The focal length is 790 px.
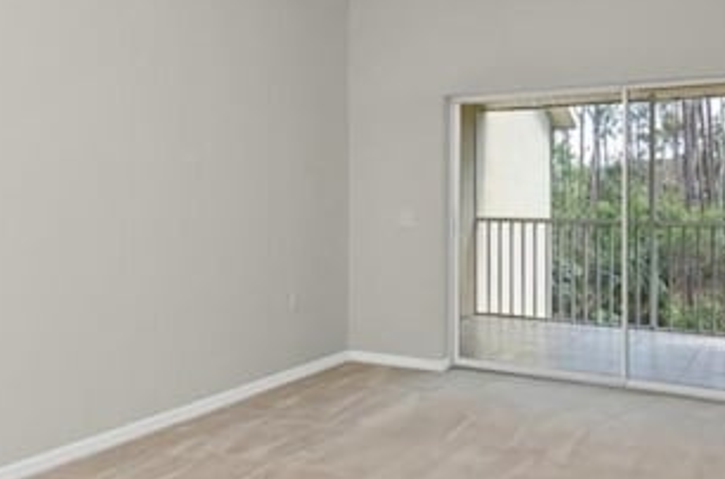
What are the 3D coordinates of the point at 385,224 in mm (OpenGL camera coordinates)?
(156, 129, -6372)

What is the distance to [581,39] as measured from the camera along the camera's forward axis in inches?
223

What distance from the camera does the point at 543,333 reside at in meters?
6.65

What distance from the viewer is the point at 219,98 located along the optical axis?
491cm

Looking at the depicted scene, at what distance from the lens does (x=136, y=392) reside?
170 inches

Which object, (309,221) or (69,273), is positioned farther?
(309,221)

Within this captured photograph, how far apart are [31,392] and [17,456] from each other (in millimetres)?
294

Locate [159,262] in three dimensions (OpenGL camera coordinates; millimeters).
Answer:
(-1167, -130, -4462)

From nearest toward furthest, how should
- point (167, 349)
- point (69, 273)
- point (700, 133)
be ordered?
point (69, 273) < point (167, 349) < point (700, 133)

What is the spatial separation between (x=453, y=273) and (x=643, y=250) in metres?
1.32

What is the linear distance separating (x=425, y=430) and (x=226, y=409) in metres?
1.24

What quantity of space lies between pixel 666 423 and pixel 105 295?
3.35 meters

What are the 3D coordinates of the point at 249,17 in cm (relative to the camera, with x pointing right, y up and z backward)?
(-76, 148, -519)

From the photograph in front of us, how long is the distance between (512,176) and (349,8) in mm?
1862

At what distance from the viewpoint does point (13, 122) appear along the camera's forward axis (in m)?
3.49

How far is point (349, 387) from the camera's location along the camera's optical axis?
18.6ft

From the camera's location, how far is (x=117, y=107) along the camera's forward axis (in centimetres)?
409

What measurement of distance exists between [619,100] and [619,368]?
6.19ft

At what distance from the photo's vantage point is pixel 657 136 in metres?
5.81

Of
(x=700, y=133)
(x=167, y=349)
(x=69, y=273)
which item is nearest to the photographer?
(x=69, y=273)

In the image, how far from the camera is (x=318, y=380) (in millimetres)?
5844

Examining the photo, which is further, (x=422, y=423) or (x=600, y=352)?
(x=600, y=352)

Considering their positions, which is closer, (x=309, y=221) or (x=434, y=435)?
(x=434, y=435)
